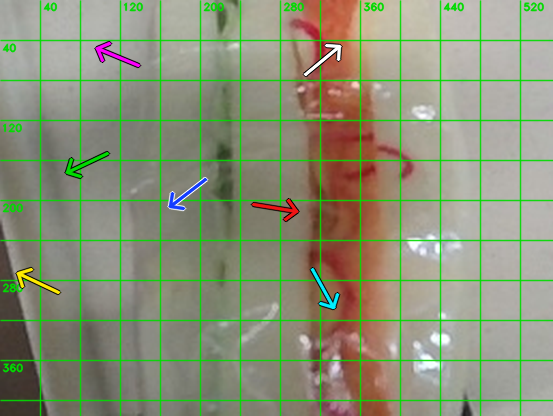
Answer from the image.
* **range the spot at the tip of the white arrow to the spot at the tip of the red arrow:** 2.9 centimetres
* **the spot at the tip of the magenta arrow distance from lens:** 21.4 centimetres
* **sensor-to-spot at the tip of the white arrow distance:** 13.1 centimetres
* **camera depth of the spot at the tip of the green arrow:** 22.2 centimetres
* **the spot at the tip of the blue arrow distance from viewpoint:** 12.7 centimetres
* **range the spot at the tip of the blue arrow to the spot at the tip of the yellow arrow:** 11.5 centimetres
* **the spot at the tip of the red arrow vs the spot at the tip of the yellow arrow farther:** the spot at the tip of the yellow arrow
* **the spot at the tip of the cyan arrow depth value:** 11.5 centimetres
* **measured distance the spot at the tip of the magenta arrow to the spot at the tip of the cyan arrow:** 12.4 centimetres
